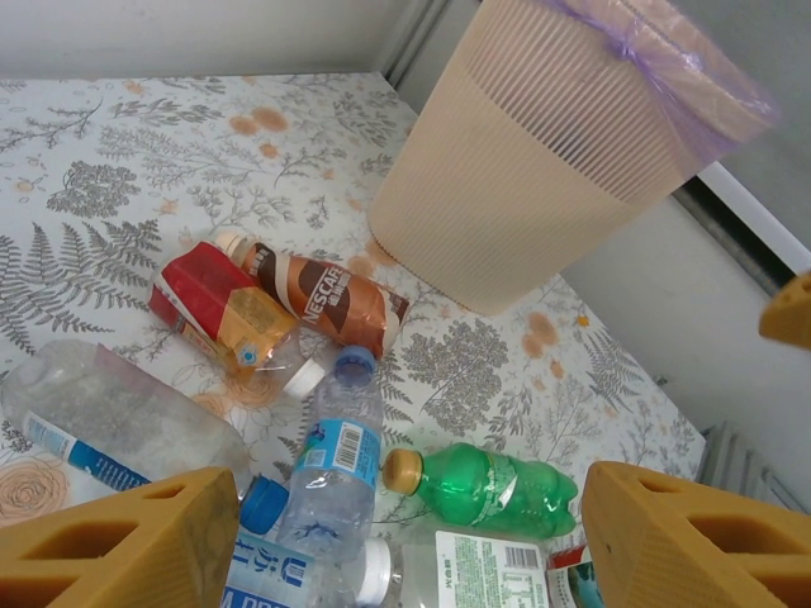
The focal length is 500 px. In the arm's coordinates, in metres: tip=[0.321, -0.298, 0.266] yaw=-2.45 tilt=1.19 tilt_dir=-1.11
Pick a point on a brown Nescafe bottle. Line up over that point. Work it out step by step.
Brown Nescafe bottle: at (333, 300)
Spot straight below the gripper: below the picture
Gap right in the picture: about 0.050 m
Gap up in the picture: about 0.217 m
Picture right, in the arm's axes = (cos(yaw), sin(yaw)) = (cos(-2.45), sin(-2.45)) = (-0.770, -0.638)
Picture up, in the arm's axes = (-sin(yaw), cos(yaw)) = (0.638, -0.770)
Move = gap right * picture right + gap up * picture up = 0.050 * (-0.770, -0.638) + 0.217 * (0.638, -0.770) = (0.100, -0.199) m
Target = tip + move = (0.321, -0.298) + (0.100, -0.199) = (0.421, -0.497) m
Distance to move = sqrt(0.100^2 + (-0.199)^2) = 0.223 m
Lined up before moving (within 0.02 m)? 0.223 >= 0.02, so no
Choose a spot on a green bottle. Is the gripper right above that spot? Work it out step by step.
Green bottle: at (488, 490)
Spot straight below the gripper: below the picture
Gap right in the picture: about 0.180 m
Gap up in the picture: about 0.091 m
Picture right, in the arm's axes = (cos(yaw), sin(yaw)) = (cos(-2.45), sin(-2.45)) = (-0.770, -0.638)
Picture up, in the arm's axes = (-sin(yaw), cos(yaw)) = (0.638, -0.770)
Move = gap right * picture right + gap up * picture up = 0.180 * (-0.770, -0.638) + 0.091 * (0.638, -0.770) = (-0.081, -0.185) m
Target = tip + move = (0.321, -0.298) + (-0.081, -0.185) = (0.240, -0.483) m
Distance to move = sqrt((-0.081)^2 + (-0.185)^2) = 0.202 m
Lined up (within 0.02 m)? 0.202 >= 0.02, so no
